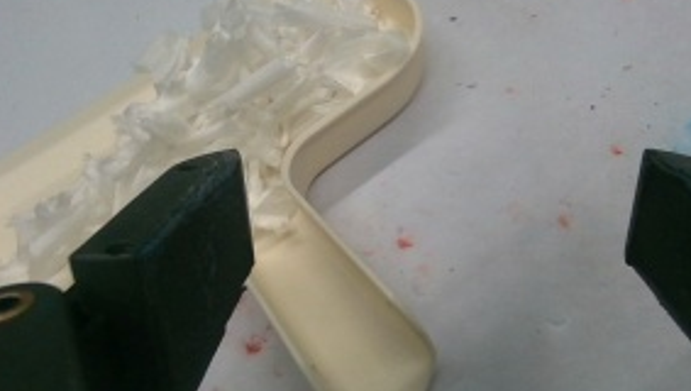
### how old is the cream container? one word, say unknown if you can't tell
Unknown

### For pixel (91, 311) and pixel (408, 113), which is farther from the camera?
pixel (408, 113)

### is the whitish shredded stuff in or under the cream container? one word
In

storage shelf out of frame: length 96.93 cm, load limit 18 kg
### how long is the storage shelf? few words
96.93 cm long

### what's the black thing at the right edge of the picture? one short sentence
It's one of the gripper's jaws.

